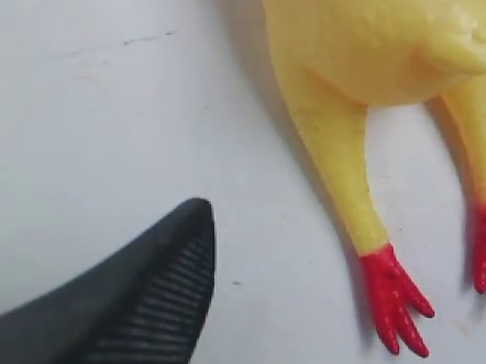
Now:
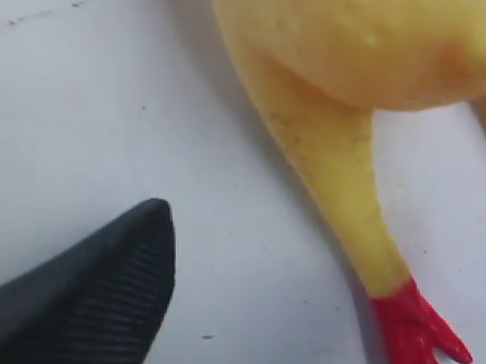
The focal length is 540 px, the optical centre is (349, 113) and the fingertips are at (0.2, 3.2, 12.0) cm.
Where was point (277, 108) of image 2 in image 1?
[304, 105]
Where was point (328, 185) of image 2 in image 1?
[334, 166]
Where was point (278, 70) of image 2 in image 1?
[310, 77]
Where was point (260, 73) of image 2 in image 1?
[296, 81]
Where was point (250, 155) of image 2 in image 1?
[278, 148]
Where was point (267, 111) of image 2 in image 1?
[296, 109]
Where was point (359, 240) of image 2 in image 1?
[353, 209]
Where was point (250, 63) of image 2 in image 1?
[289, 73]
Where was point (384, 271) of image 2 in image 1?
[370, 232]
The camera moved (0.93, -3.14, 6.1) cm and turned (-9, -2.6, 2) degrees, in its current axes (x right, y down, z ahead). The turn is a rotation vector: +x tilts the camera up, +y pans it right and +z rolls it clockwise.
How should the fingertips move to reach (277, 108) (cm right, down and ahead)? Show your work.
In image 1: (304, 105)
Lens distortion: small
With the camera's turn undone = (304, 105) rotated by (9, 2.6, -2) degrees = (326, 21)
Parallax in y = 21 - 108 = -87 px
Pixels from centre = 21 - 113 = -92 px
Depth = (focal length * move down - pixels from centre * move ahead) / parallax = (540 * (-3.14) - (-92) * 6.1) / (-87) = (-1695.6 - (-561.2)) / (-87) = -1134.4 / (-87) = 13.0 cm
Right of the camera = (x - centre x) * depth / focal length = (277 - 349) * 13.0 / 540 = -1.7 cm
Down from the camera = (y - centre y) * depth / focal length = (108 - 113) * 13.0 / 540 = -0.1 cm
Offset = (right, down, depth) - fingertips = (-1.7, -0.1, 13.0) - (0.2, 3.2, 12.0) = (-1.9, -3.3, 1.0) cm
Would closing now pinch that exact spot? no
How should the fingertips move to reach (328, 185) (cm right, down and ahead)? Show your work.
In image 1: (334, 166)
Lens distortion: small
With the camera's turn undone = (334, 166) rotated by (9, 2.6, -2) degrees = (359, 81)
Parallax in y = 81 - 185 = -104 px
Pixels from centre = 81 - 113 = -32 px
Depth = (focal length * move down - pixels from centre * move ahead) / parallax = (540 * (-3.14) - (-32) * 6.1) / (-104) = (-1695.6 - (-195.2)) / (-104) = -1500.4 / (-104) = 14.4 cm
Right of the camera = (x - centre x) * depth / focal length = (328 - 349) * 14.4 / 540 = -0.6 cm
Down from the camera = (y - centre y) * depth / focal length = (185 - 113) * 14.4 / 540 = 1.9 cm
Offset = (right, down, depth) - fingertips = (-0.6, 1.9, 14.4) - (0.2, 3.2, 12.0) = (-0.8, -1.3, 2.4) cm
Would closing now pinch that exact spot? no
